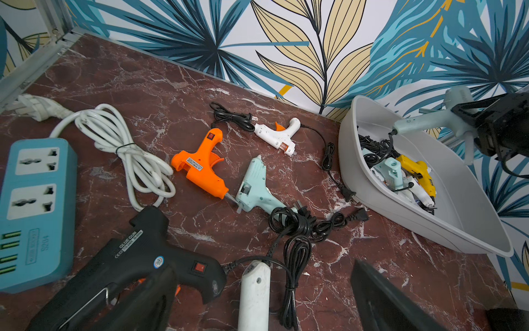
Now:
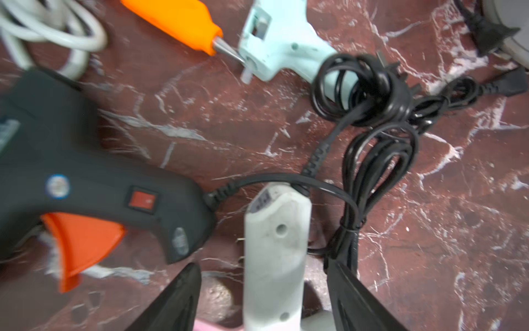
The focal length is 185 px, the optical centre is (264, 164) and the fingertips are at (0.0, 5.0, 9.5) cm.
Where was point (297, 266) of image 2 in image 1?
[265, 301]
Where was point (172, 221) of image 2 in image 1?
[211, 278]
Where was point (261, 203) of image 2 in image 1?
[249, 270]
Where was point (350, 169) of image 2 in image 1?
[286, 255]
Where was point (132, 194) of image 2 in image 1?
[196, 264]
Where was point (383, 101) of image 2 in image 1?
[296, 225]
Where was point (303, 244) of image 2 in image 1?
[268, 289]
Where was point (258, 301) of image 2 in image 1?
[247, 322]
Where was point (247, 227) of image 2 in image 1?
[243, 282]
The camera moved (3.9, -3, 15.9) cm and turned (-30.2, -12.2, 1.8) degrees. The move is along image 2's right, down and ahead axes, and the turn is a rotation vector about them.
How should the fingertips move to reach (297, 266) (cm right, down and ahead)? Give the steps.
In image 1: (265, 301)
Lens distortion: small, but non-square pixels can throw off triangulation
Depth by eye ≈ 9.8 cm
Right of the camera ≈ 1.7 cm
Down from the camera ≈ 5.1 cm
Offset = (right, down, depth) - fingertips = (1.7, 5.1, 9.8) - (0.0, 5.0, 9.5) = (1.7, 0.1, 0.3) cm
Between the fingers? yes
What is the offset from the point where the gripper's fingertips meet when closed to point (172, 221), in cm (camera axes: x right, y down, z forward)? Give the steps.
In image 1: (211, 278)
Lens distortion: small
Without the rotation = (211, 278) rotated by (30.2, 12.2, -1.8) degrees = (259, 168)
Shift in x = 259 - 172 = 87 px
Pixels from centre = 259 - 264 = -5 px
Depth = (focal length * move right - pixels from centre * move ahead) / shift = (185 * 3.9 - (-5) * 15.9) / 87 = (721.5 - (-79.5)) / 87 = 801 / 87 = 9.2 cm
Right of the camera = (x - centre x) * depth / focal length = (172 - 264) * 9.2 / 185 = -4.6 cm
Down from the camera = (y - centre y) * depth / focal length = (221 - 164) * 9.2 / 185 = 2.8 cm
Offset = (right, down, depth) - fingertips = (-4.6, 2.8, 9.2) - (0.0, 5.0, 9.5) = (-4.6, -2.2, -0.3) cm
Between the fingers? no
